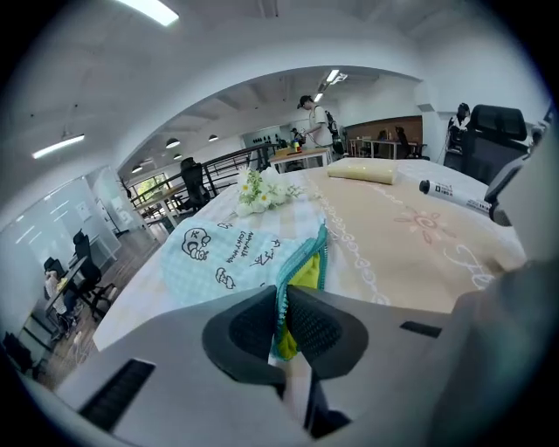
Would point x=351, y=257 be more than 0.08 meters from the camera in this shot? Yep.
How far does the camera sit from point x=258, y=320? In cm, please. 7.6 centimeters.
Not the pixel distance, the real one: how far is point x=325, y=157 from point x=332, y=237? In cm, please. 181.4 centimeters.
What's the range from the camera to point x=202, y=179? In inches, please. 82.6 inches.
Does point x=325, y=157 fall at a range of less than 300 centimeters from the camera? Yep.
